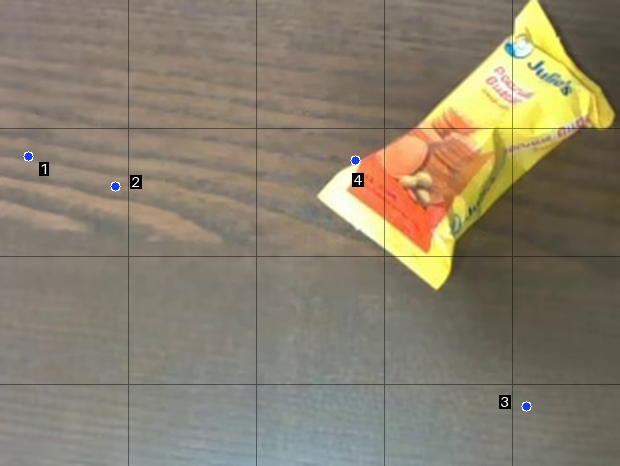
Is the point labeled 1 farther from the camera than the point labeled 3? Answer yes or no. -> Yes.
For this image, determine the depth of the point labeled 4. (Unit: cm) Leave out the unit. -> 29.6
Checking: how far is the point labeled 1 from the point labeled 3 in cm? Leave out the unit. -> 24.8
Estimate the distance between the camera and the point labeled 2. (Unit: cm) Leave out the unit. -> 31.4
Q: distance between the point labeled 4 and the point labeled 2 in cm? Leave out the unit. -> 10.8
